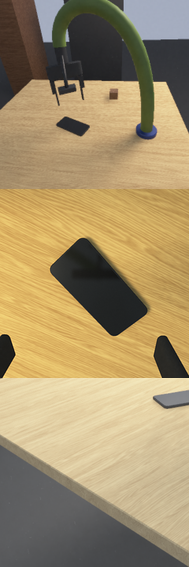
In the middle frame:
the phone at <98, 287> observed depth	234 mm
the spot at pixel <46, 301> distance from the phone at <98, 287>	90 mm
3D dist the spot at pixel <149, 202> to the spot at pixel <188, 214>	56 mm
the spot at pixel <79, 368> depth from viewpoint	284 mm
